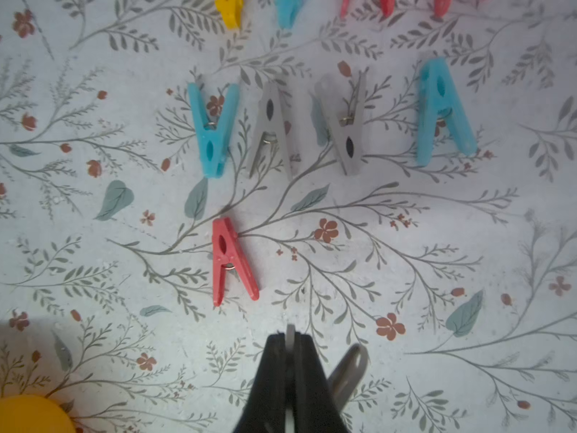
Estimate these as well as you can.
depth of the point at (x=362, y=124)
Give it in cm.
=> 14.3
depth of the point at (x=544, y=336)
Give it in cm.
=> 16.1
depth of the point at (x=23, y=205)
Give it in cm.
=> 17.8
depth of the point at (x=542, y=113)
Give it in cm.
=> 14.5
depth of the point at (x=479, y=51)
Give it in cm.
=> 14.4
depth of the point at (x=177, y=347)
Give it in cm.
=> 18.2
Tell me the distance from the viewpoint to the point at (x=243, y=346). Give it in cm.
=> 17.8
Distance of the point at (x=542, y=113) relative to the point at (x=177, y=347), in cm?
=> 28.2
